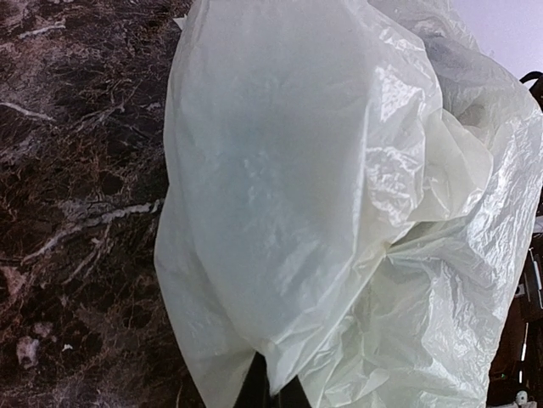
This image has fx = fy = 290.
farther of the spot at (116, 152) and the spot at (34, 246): The spot at (116, 152)
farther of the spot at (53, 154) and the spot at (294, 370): The spot at (53, 154)
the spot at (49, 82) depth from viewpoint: 14 centimeters
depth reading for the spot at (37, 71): 14 centimeters
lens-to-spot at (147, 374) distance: 14 centimeters
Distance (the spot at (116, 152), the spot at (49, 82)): 7 centimeters
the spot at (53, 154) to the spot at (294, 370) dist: 17 centimeters
